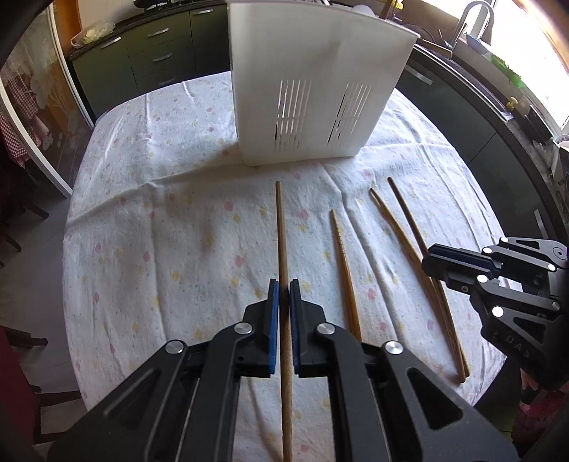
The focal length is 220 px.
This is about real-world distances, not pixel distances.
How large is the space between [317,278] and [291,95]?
0.467 ft

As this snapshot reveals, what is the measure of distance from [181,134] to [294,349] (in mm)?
254

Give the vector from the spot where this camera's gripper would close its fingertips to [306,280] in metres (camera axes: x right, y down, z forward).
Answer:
(0.019, 0.002, 0.037)

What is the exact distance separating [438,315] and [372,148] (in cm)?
20.5

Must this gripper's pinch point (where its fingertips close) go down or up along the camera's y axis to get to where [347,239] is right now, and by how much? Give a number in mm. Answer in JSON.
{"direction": "up", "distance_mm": 29}

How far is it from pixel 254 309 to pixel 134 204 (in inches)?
6.67

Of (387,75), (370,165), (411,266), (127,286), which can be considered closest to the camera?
(387,75)

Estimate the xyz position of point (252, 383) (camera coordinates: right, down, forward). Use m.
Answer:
(-0.022, 0.109, 0.130)

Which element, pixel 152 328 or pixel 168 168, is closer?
pixel 152 328

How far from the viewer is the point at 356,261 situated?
0.582 ft

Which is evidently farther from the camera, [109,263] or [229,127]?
[229,127]

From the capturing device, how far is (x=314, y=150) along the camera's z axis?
20.6 cm

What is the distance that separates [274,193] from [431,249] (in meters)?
0.141

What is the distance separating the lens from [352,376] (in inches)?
2.15

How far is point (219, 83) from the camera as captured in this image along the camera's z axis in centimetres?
28.3

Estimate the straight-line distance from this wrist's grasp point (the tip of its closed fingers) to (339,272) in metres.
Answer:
0.062

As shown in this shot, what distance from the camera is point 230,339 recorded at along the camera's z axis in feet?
0.240

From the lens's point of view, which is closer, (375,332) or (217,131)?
(375,332)

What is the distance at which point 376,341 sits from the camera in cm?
15.0

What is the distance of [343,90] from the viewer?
0.460 ft

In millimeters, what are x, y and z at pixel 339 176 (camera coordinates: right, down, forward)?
(57, -57, 212)

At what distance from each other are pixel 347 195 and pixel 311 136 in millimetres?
66

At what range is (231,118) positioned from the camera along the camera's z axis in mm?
240

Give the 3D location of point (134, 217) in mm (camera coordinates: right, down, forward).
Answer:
(-141, -15, 174)

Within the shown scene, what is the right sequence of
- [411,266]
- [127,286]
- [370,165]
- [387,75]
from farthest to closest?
[370,165], [411,266], [127,286], [387,75]

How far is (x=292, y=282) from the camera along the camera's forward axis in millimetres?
116

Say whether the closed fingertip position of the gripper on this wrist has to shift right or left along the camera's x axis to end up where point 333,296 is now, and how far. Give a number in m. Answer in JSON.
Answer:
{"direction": "right", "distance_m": 0.040}
